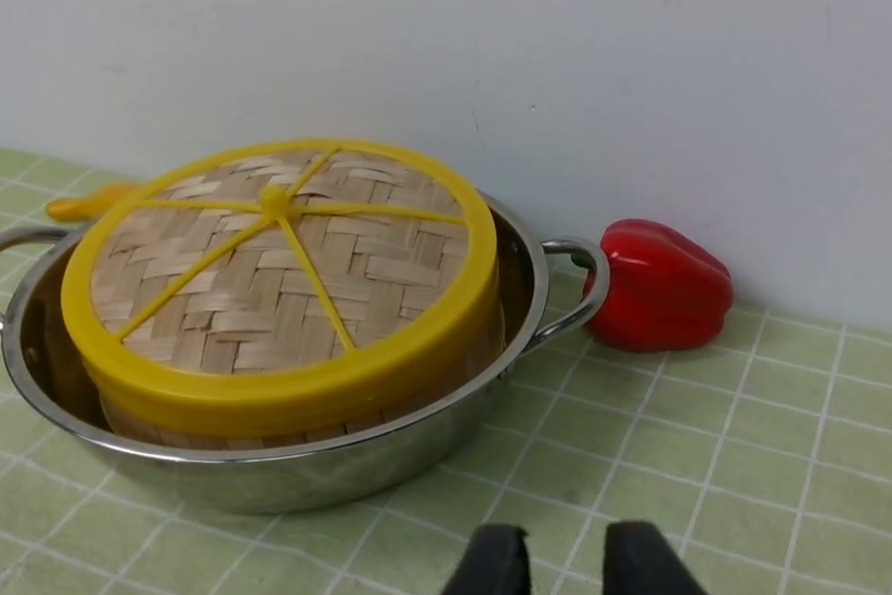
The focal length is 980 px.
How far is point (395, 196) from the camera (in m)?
0.53
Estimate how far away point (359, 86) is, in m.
0.65
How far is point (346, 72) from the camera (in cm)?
64.5
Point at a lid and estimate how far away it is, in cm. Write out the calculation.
Pixel: (281, 281)
Endpoints: (66, 320), (495, 256)
Apparent size = √((495 − 66)² + (320 − 256)²) = 434 px
Real size ≈ 21.2 cm
Distance = focal length × real size ÷ apparent size = 980 × 21.2 ÷ 434 = 47.9 cm
